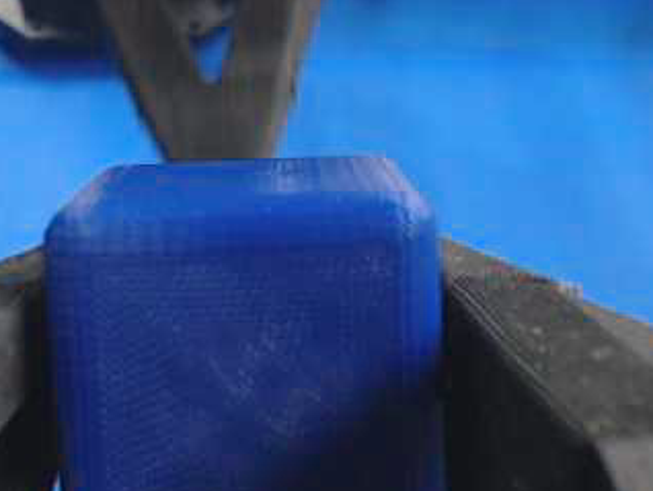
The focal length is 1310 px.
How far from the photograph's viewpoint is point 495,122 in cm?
65.0

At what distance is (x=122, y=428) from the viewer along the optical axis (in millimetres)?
118

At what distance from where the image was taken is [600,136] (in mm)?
650

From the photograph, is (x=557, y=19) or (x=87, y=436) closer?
(x=87, y=436)

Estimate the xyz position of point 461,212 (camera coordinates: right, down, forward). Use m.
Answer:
(0.062, -0.015, 0.607)

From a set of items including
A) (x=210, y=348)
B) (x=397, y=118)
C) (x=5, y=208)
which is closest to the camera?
(x=210, y=348)

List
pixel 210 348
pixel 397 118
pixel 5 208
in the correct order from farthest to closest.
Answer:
pixel 397 118, pixel 5 208, pixel 210 348

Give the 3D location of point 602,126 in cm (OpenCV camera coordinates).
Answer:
(13.6, -5.9, 65.5)

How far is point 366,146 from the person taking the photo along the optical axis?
24.84 inches

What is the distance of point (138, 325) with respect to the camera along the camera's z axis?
0.115 metres

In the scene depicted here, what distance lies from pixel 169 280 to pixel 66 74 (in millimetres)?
548

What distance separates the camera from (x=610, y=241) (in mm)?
603

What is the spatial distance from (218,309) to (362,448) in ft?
0.061

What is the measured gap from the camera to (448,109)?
65.3 cm

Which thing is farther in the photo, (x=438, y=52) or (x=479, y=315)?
(x=438, y=52)

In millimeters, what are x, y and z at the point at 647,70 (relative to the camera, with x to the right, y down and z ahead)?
(166, -90, 687)

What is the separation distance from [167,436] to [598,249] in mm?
501

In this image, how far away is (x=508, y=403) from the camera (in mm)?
117

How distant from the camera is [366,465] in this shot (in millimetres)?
120

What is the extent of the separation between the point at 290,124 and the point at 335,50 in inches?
2.33

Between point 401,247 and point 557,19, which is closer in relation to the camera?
point 401,247

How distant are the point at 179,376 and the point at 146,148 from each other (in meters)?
0.506
